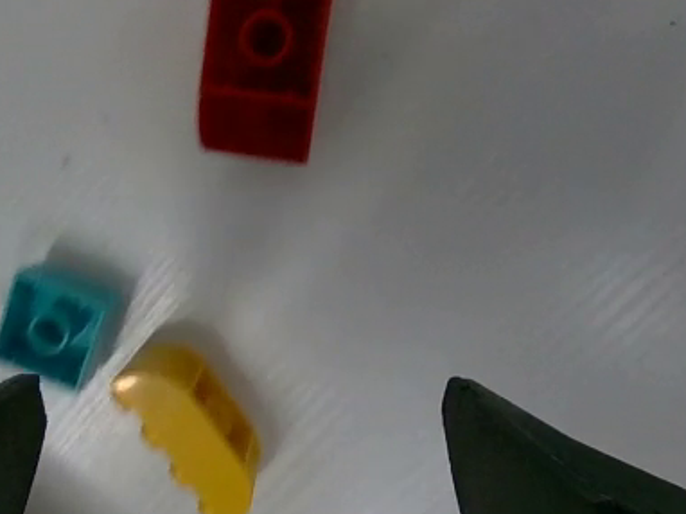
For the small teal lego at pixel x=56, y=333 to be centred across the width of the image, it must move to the right.
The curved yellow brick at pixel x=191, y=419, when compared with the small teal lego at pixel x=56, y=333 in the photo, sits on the right.
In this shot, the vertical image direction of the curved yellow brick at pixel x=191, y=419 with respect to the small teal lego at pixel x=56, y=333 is down.
